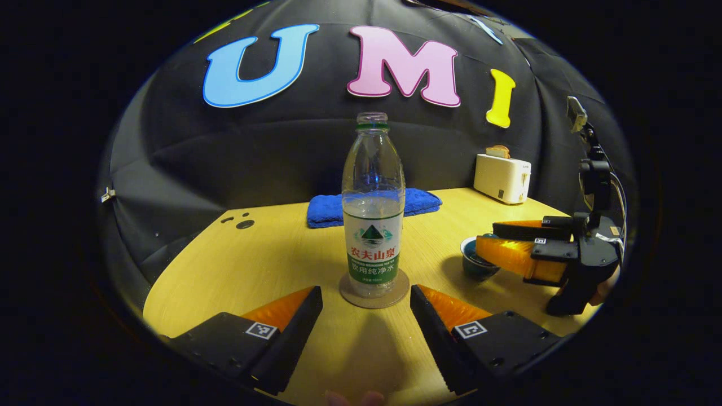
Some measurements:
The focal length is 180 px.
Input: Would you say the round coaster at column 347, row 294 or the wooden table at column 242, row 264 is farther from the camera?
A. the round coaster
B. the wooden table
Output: B.
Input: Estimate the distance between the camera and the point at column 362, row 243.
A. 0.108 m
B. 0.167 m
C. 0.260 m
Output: B.
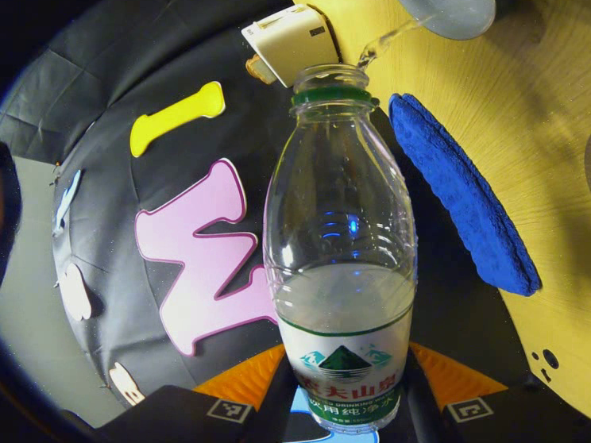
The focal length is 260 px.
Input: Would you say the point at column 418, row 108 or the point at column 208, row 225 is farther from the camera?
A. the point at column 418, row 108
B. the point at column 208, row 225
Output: B.
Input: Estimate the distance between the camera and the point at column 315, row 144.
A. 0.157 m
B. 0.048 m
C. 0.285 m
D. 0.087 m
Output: D.
